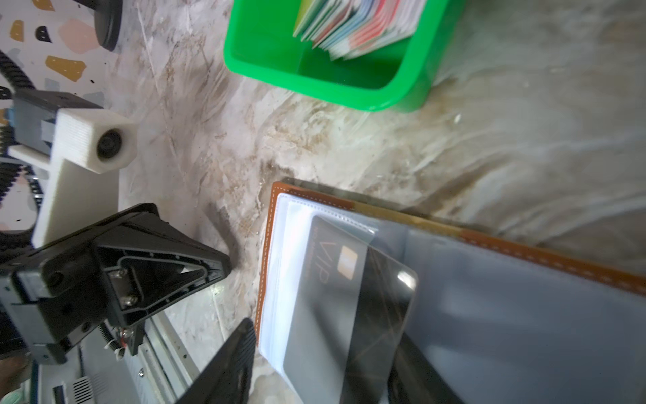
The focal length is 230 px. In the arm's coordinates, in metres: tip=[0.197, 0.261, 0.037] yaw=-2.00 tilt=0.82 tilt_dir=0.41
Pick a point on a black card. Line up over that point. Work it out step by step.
Black card: at (349, 297)
Spot straight below the gripper: (326, 326)
Error right in the image ~ 0.012 m
Error up in the image ~ 0.014 m
Image right, in the arm's axes = (cos(yaw), sin(yaw)) = (cos(-2.00), sin(-2.00)) = (-0.416, -0.909)
Image up, in the arm's axes = (-sin(yaw), cos(yaw)) = (0.909, -0.416)
Move = error right * image right + error up * image up = 0.012 * (-0.416, -0.909) + 0.014 * (0.909, -0.416) = (0.008, -0.017) m
New position = tip + move = (0.197, 0.261) + (0.008, -0.017) = (0.205, 0.244) m
Distance to move = sqrt(0.008**2 + (-0.017)**2) = 0.019 m
Lined up before the move (within 0.02 m)? 0.019 < 0.02, so yes
